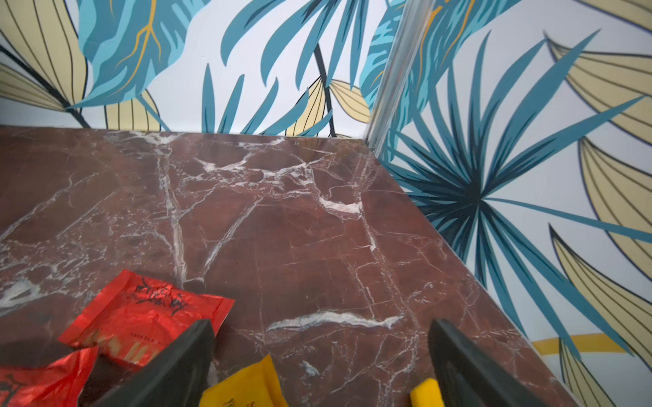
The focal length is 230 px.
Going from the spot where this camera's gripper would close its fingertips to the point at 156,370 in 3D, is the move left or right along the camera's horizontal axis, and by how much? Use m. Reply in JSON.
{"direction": "left", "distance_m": 0.048}

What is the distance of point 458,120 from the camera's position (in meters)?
0.362

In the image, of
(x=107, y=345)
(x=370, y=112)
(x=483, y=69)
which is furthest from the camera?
(x=370, y=112)

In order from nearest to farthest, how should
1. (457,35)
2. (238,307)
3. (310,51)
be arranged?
(238,307)
(457,35)
(310,51)

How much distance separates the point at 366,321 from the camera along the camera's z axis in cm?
21.9

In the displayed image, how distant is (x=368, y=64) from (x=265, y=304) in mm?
449

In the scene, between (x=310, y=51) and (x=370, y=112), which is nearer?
(x=310, y=51)

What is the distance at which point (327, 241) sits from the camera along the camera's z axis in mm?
279

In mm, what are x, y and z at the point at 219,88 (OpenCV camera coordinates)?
(-174, -181, 398)

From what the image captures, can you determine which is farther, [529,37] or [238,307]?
[529,37]

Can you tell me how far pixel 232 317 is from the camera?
19.7 cm

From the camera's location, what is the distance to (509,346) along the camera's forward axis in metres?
0.228

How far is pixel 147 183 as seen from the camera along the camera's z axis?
28.7 cm

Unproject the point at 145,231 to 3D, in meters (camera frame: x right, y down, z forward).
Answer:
(-0.183, 0.031, 0.239)

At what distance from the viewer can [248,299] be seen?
211mm

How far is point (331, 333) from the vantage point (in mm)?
204

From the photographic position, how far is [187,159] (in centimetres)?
33.8

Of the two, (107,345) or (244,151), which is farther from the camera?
(244,151)

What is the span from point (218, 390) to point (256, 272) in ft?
0.329

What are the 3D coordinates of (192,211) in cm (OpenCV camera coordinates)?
(-15.0, 1.3, 27.0)

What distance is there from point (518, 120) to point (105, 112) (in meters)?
0.597

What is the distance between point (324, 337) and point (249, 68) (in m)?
0.398

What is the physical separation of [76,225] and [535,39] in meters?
0.532

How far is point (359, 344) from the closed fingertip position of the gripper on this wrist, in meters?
0.131

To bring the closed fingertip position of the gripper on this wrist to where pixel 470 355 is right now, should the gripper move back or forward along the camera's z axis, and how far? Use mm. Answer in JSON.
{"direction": "back", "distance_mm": 23}

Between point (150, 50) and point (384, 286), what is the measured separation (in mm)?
445

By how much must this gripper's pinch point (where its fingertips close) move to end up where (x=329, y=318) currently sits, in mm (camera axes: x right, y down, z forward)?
(8, 52, 118)
